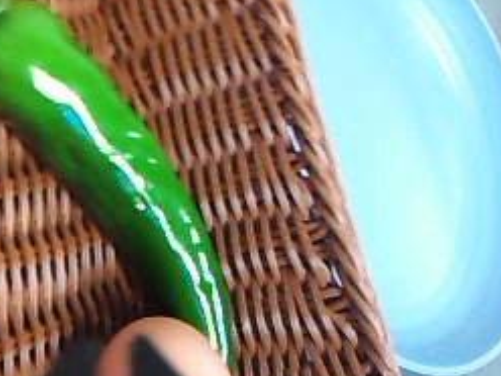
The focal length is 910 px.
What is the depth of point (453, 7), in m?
0.466
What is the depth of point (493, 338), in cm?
40.4
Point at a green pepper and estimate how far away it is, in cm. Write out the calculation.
Pixel: (25, 63)
Edges: (70, 189), (144, 126)
Apparent size = sqrt((144 - 70)**2 + (189 - 126)**2) = 97 px
Real size ~ 2.9 cm
Depth = focal length * real size / apparent size = 910 * 2.9 / 97 = 27.2 cm
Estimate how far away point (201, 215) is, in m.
0.281
